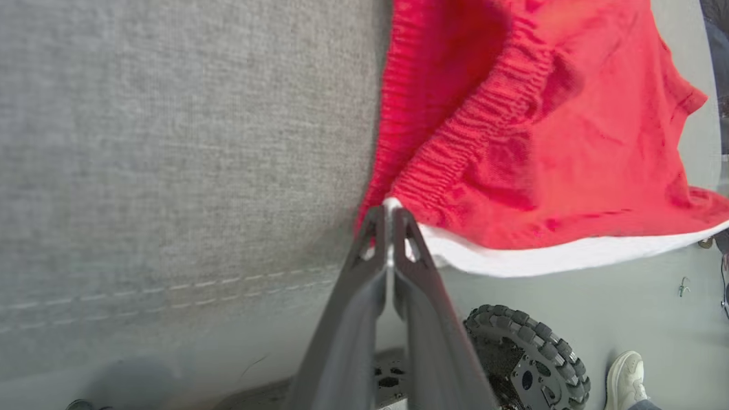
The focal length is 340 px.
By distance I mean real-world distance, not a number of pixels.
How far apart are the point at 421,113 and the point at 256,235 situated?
0.069m

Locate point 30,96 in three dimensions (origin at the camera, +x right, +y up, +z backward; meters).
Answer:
(-0.068, 0.022, -0.067)

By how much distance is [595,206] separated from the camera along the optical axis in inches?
7.37

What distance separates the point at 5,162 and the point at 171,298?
0.046 meters

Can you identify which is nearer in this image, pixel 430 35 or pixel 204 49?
pixel 204 49

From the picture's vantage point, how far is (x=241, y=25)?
0.087 m

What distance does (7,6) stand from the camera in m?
0.063

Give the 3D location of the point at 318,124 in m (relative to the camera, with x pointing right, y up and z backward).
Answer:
(-0.014, 0.024, -0.103)

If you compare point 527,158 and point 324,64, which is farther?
point 527,158

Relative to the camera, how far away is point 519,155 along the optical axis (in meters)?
0.140

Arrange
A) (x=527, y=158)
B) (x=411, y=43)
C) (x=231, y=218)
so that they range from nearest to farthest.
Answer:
(x=231, y=218), (x=411, y=43), (x=527, y=158)

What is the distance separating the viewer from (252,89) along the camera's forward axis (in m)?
0.091

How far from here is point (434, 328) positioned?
0.224ft

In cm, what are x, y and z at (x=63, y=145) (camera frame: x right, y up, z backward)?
(-6.4, 1.3, -7.2)

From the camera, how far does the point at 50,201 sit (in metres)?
0.072

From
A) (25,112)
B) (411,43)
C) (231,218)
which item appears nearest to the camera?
(25,112)

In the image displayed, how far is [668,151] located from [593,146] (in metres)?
0.095

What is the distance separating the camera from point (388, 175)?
118mm

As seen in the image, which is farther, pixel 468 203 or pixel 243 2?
pixel 468 203

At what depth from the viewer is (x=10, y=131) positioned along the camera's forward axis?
67 mm

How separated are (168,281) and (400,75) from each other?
94 mm

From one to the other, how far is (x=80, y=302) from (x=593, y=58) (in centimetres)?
20.4

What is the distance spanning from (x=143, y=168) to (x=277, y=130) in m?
0.034
